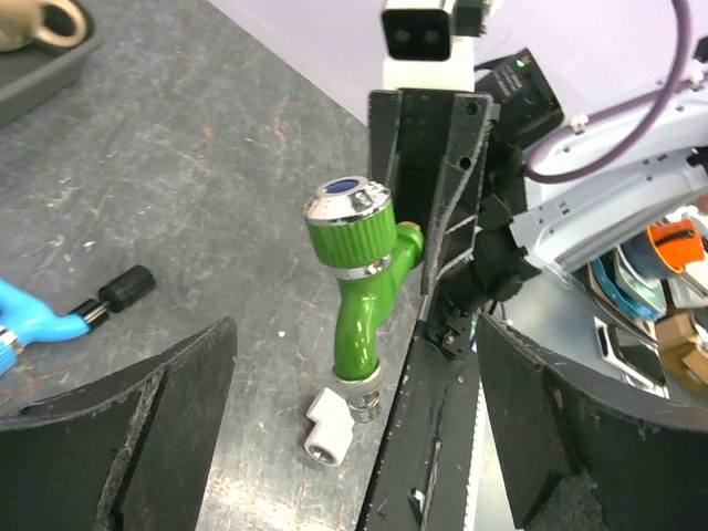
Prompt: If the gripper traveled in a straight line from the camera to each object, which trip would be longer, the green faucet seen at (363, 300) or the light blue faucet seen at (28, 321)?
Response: The light blue faucet

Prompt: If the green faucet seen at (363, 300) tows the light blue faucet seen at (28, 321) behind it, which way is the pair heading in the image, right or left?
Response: Right

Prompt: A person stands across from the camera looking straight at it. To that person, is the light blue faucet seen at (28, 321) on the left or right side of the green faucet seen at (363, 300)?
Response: Right

